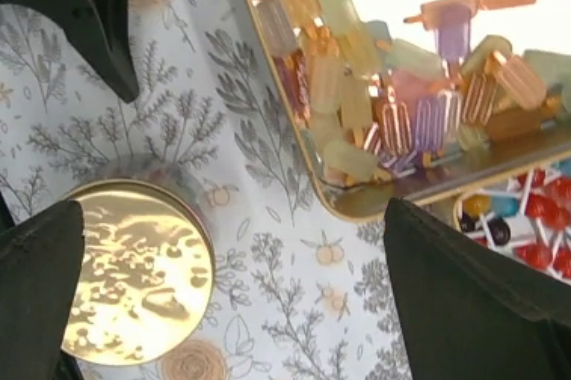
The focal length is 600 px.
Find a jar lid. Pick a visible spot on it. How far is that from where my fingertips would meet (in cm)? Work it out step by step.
Where the fingertips would meet: pixel (233, 214), depth ~ 14.9 cm
Jar lid: pixel (133, 270), depth ~ 25.8 cm
Ahead = object depth - fingertip depth = 25.8 - 14.9 = 10.9 cm
Right of the fingertips ~ -4.5 cm
Down from the fingertips ~ 3.9 cm
Straight-line distance = sqrt(ahead**2 + right**2 + down**2) = sqrt(10.9**2 + (-4.5)**2 + 3.9**2) = 12.4 cm
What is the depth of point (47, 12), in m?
0.222
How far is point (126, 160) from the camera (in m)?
0.320
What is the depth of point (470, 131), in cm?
29.6
